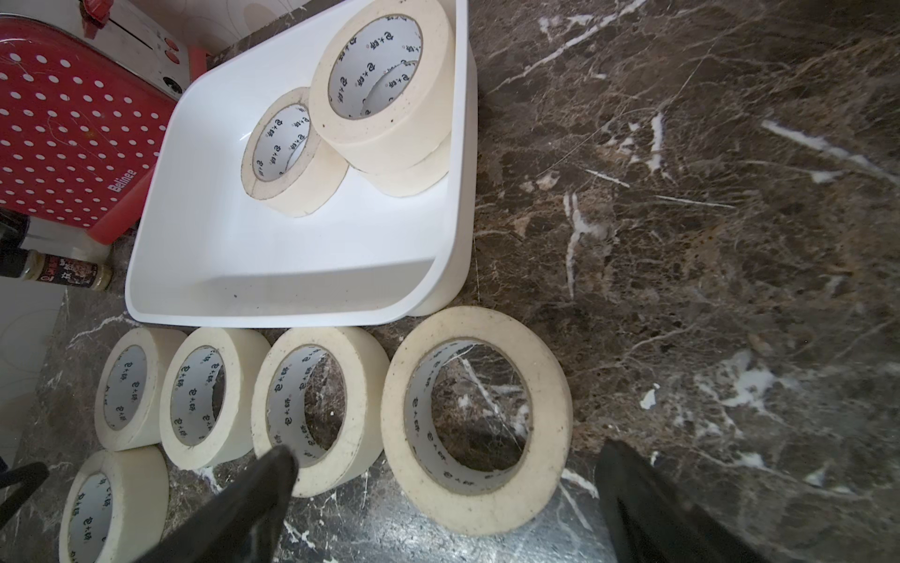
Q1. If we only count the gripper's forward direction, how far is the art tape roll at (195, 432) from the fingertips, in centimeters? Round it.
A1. Approximately 14 cm.

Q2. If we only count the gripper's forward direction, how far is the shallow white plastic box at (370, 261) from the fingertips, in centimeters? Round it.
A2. Approximately 19 cm.

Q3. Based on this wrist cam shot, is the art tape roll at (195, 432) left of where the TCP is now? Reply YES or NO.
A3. YES

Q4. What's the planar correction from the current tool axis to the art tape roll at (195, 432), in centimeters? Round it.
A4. To center the art tape roll at (195, 432) on the tool axis, the gripper moves 24 cm to the left and 16 cm down.

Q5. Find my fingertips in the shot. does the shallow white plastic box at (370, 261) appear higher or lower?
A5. The shallow white plastic box at (370, 261) is higher in the shot.

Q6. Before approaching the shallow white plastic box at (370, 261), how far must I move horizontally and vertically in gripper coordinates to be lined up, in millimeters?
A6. Shift 71 mm to the left and 23 mm down.

